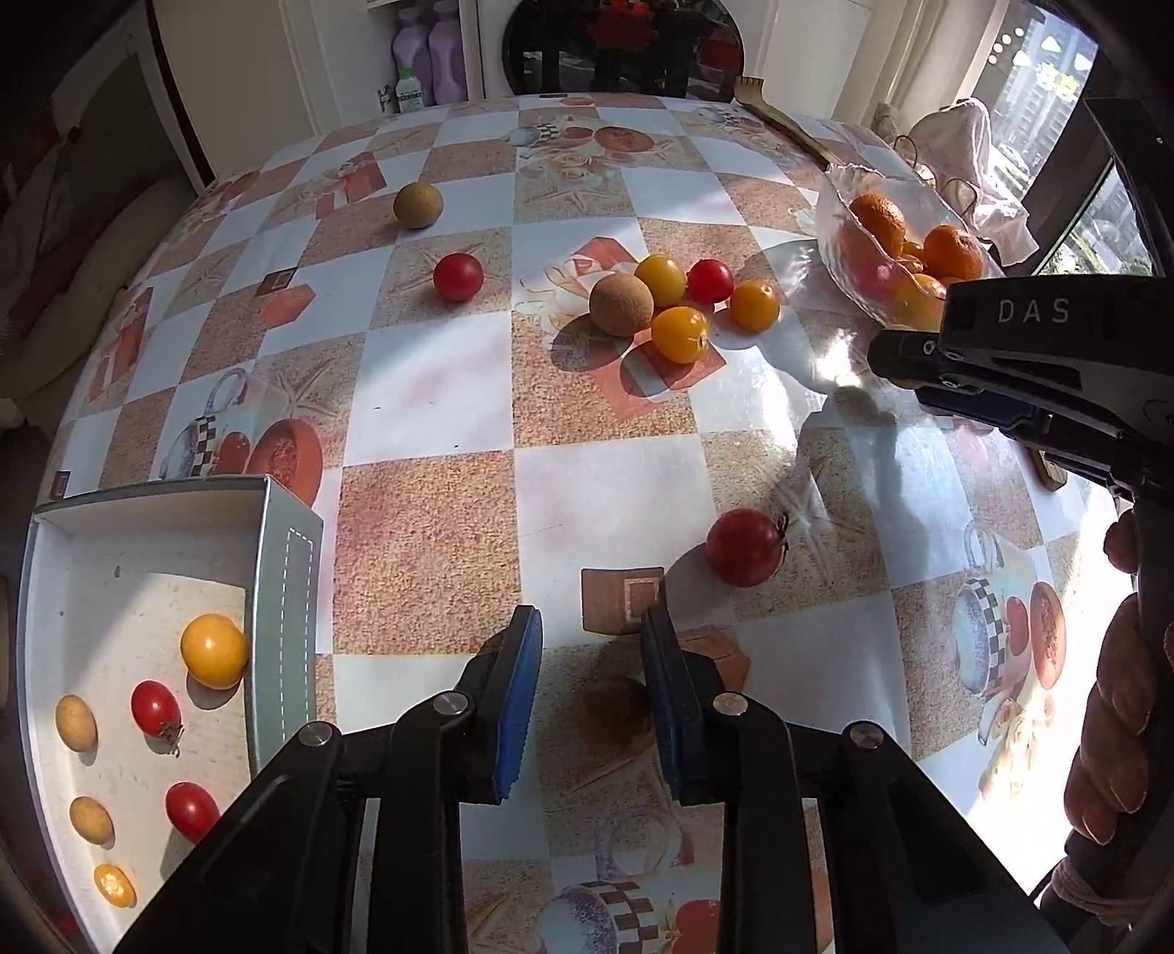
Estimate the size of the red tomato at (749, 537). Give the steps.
Real size ≈ 2.2 cm
Edges: (727, 582), (762, 512)
Apparent size = √((762 − 727)² + (582 − 512)²) = 78 px
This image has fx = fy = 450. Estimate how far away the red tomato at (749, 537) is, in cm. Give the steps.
Distance from the camera = focal length × real size ÷ apparent size = 450 × 2.2 ÷ 78 = 12.7 cm
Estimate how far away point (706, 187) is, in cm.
22.2
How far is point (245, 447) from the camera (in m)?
0.149
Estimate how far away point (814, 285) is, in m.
0.192
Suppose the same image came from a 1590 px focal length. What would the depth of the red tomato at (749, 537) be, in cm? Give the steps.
Distance from the camera = focal length × real size ÷ apparent size = 1590 × 2.2 ÷ 78 = 44.8 cm
